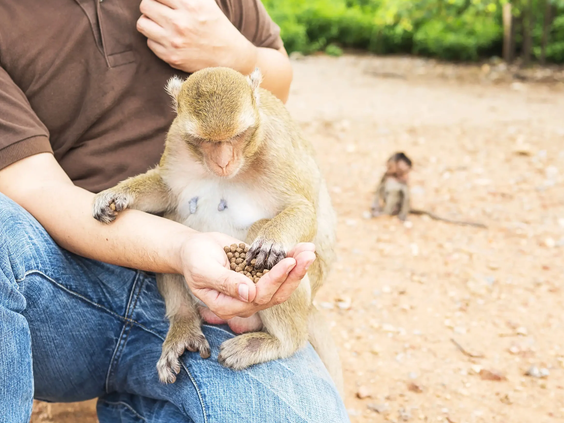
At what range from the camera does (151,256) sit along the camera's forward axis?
76.7 inches

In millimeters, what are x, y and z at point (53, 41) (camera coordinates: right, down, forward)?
(-755, -561, 2093)

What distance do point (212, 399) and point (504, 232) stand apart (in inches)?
122

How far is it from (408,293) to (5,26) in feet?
8.20

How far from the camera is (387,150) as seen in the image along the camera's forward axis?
20.0ft

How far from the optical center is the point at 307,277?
2174 mm

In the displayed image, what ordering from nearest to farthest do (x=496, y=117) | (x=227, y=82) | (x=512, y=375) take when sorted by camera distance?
1. (x=227, y=82)
2. (x=512, y=375)
3. (x=496, y=117)

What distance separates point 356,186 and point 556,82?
4.93 m

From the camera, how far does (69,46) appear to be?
6.87 ft

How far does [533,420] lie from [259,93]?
170 centimetres

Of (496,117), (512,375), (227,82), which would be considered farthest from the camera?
(496,117)

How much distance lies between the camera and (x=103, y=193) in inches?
79.8

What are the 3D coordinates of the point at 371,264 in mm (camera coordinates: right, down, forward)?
(562, 334, 4014)

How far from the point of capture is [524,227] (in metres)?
4.47

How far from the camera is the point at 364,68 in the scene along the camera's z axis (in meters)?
10.7

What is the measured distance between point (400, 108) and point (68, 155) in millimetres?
5990

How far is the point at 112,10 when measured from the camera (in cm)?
217

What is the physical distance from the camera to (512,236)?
4331mm

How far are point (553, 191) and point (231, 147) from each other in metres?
3.88

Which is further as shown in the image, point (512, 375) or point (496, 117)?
point (496, 117)

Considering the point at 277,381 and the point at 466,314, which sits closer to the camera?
the point at 277,381

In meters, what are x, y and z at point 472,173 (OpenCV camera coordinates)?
(1.64, -0.33, 5.50)
